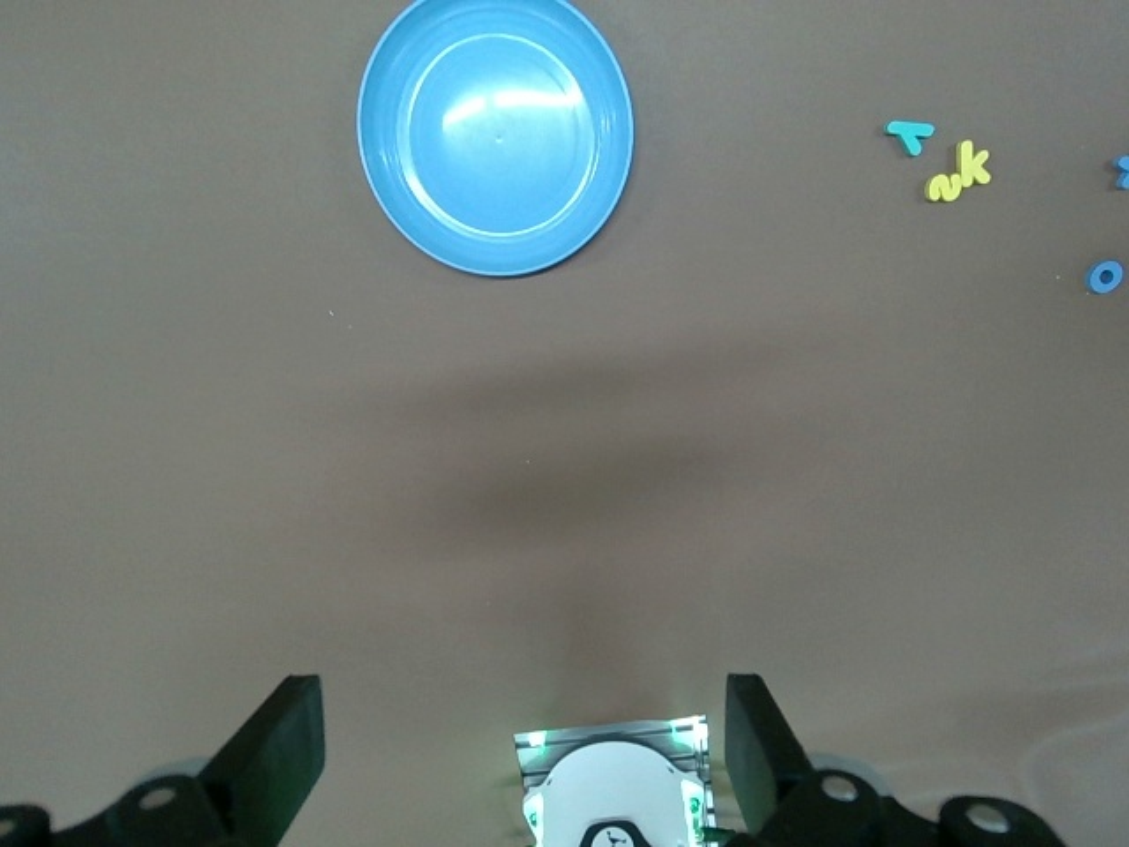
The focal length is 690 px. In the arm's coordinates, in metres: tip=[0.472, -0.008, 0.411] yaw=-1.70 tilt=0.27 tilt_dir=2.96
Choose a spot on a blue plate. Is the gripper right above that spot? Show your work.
Blue plate: pixel (496, 127)
Where the gripper would land: (562, 330)
Offset right in the image ≈ -0.045 m
Offset up in the image ≈ 0.152 m
Image right, in the arm's axes = (cos(yaw), sin(yaw)) = (cos(-1.70), sin(-1.70)) = (-0.129, -0.992)
Image up, in the arm's axes = (-sin(yaw), cos(yaw)) = (0.992, -0.129)
Move = offset right * image right + offset up * image up = -0.045 * (-0.129, -0.992) + 0.152 * (0.992, -0.129) = (0.157, 0.025) m
Target = tip + move = (0.472, -0.008) + (0.157, 0.025) = (0.629, 0.017) m
Distance to move = sqrt(0.157^2 + 0.025^2) = 0.159 m
Lined up (within 0.02 m)? 0.159 >= 0.02, so no
